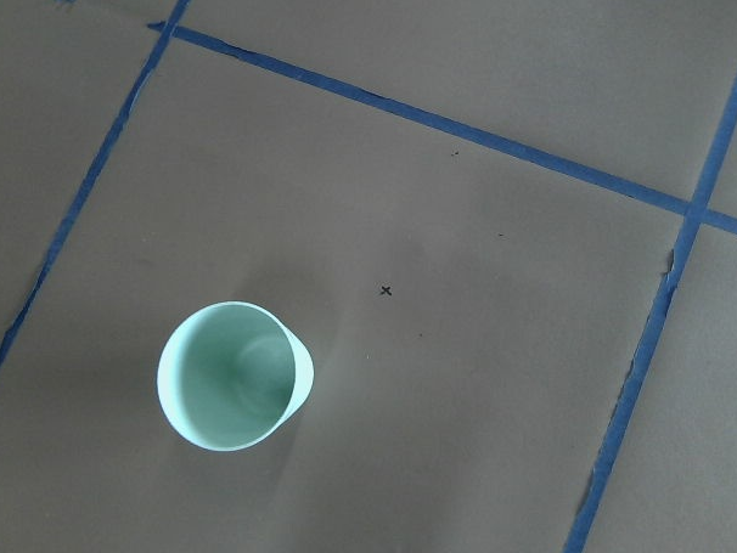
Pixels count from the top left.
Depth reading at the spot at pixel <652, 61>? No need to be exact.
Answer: approx. 0.38 m
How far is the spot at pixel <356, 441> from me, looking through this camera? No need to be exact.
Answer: approx. 0.36 m
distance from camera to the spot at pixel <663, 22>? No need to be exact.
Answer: approx. 0.38 m
